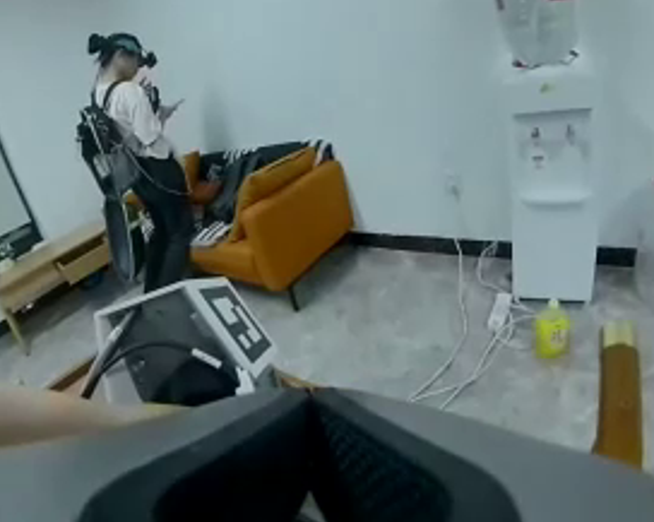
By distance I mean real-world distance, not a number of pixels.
Length of the straight line joining the point at (135, 186) and the point at (210, 289)? Roughly 5.6 ft in a straight line.
With the point at (210, 289) as zero, what's the depth of the point at (409, 224)? 5.2 ft.
Depth-wise, the point at (313, 18) or the point at (224, 369): which comes first? The point at (224, 369) is closer.
Camera distance of the point at (167, 208)? 5.6 ft from the camera.
Depth estimate for the point at (63, 159), please. The point at (63, 159) sits about 7.5 ft away.
How far away does the point at (135, 186) sit from the point where this was shot? It's roughly 5.3 ft from the lens.
So how far is the point at (224, 369) from the point at (167, 208)? Straight line: 5.6 ft.
